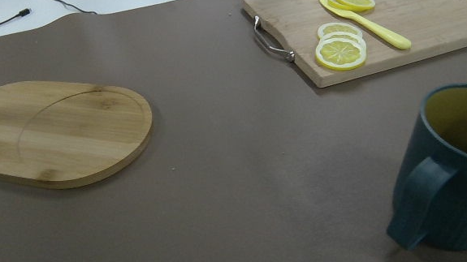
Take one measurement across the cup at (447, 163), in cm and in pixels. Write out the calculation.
True span ≈ 12.0 cm
Opposite edges: (445, 248), (450, 85)
Span in the image = √((450 − 445)² + (248 − 85)²) = 163 px
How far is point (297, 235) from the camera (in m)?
0.292
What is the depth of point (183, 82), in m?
0.452
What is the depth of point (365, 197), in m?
0.318
